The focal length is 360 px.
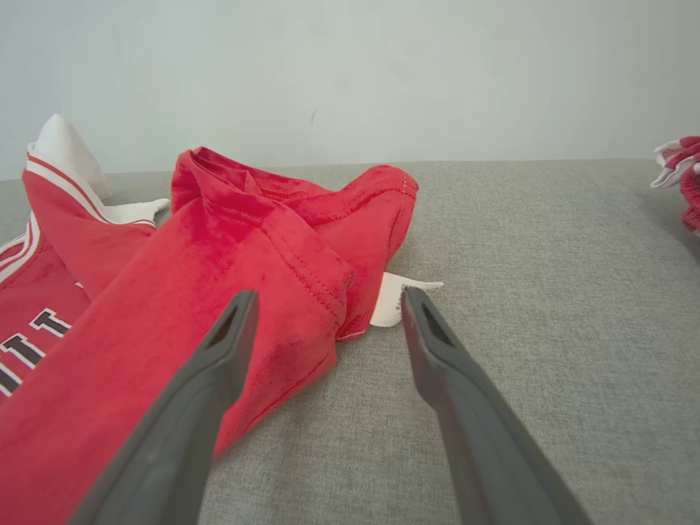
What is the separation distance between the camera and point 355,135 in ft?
1.718

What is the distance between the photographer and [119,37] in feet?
1.651

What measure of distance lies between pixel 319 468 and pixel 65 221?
0.228 m

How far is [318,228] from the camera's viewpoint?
0.644ft

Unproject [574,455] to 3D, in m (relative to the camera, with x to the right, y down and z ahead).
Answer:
(0.084, 0.072, 0.127)

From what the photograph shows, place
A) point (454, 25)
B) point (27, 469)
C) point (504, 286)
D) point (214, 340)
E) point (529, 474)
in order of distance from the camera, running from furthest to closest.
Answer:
point (454, 25) > point (504, 286) > point (27, 469) > point (214, 340) > point (529, 474)

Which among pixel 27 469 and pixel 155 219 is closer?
pixel 27 469

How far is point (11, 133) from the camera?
0.624m

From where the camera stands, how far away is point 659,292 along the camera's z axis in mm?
186

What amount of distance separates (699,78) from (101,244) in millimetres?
625

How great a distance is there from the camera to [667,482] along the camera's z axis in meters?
0.117

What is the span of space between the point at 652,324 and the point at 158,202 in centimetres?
35.2

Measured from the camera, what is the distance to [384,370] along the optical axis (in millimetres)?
163

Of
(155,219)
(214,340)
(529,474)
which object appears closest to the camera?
(529,474)

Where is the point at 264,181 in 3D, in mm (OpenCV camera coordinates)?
(-54, -50, 225)

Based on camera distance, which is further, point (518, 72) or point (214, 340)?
point (518, 72)

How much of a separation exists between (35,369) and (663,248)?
33.9cm

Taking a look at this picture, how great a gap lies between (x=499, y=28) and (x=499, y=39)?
0.036ft

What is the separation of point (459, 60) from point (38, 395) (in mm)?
507

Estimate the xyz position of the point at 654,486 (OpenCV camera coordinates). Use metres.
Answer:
(0.108, 0.079, 0.117)

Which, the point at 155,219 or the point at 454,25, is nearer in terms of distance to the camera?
the point at 155,219

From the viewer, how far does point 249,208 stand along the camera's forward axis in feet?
0.634

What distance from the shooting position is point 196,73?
51.3 cm
